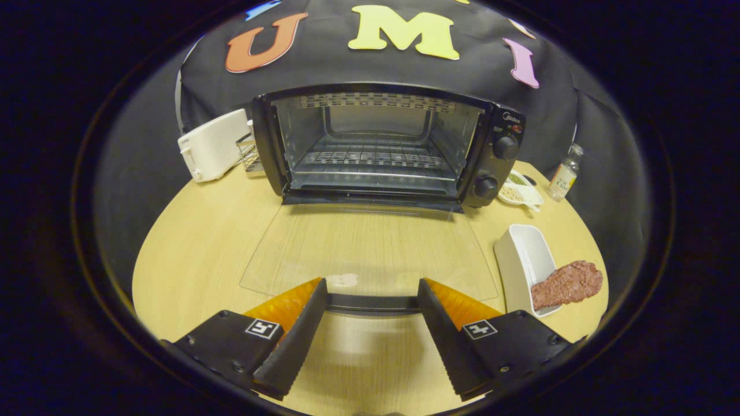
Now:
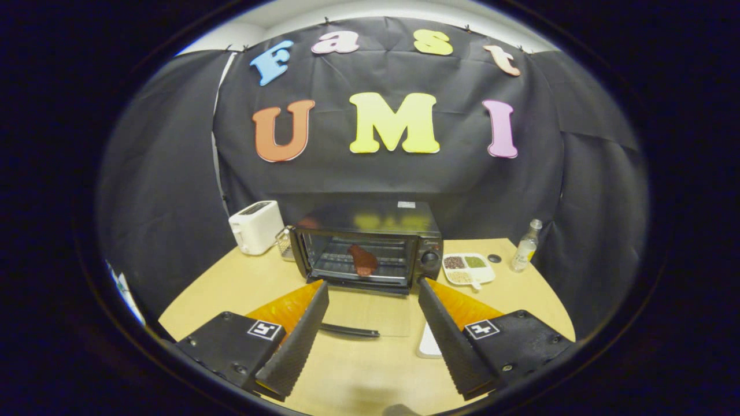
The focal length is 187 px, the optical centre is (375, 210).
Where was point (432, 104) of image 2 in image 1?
[449, 25]
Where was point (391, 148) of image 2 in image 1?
[401, 47]
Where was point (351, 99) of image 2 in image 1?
[354, 9]
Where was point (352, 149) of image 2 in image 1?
[352, 45]
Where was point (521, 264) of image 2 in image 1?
[562, 191]
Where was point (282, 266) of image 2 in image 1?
[249, 189]
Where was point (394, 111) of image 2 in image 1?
[406, 20]
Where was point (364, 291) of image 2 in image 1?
[386, 209]
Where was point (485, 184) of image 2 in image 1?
[506, 104]
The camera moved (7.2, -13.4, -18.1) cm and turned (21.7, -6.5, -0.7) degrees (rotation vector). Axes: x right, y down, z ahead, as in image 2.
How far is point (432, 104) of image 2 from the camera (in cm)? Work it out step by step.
Match in image 1: (449, 25)
Lens distortion: too large to triangulate
Depth ≈ 62.1 cm
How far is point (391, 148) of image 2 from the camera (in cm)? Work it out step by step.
Match in image 1: (401, 47)
Lens distortion: too large to triangulate
Depth ≈ 68.9 cm
